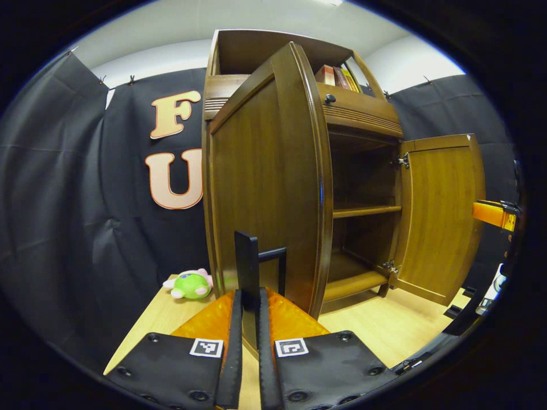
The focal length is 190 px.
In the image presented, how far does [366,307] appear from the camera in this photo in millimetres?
478

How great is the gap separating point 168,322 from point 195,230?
54.0 cm

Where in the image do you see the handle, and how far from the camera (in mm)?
(249, 274), 114 mm

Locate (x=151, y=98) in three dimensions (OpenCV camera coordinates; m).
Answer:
(-0.667, -0.708, 0.697)

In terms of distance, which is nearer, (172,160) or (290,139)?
(290,139)

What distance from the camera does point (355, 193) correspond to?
697 millimetres

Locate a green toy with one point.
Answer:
(189, 285)

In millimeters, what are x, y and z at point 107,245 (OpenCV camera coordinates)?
(-768, 220, 569)

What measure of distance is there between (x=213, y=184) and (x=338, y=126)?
32.2cm

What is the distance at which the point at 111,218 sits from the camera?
0.63 m

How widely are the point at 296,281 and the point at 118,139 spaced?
1085 mm

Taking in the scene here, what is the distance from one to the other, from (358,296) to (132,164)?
1245mm

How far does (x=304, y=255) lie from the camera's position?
126mm

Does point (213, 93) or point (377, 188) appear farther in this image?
point (377, 188)

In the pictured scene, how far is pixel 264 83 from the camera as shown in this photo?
153mm

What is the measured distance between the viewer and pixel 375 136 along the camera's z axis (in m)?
0.41

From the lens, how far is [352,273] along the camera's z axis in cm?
59.2

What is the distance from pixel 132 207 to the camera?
735 millimetres

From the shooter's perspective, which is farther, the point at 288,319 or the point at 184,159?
the point at 184,159
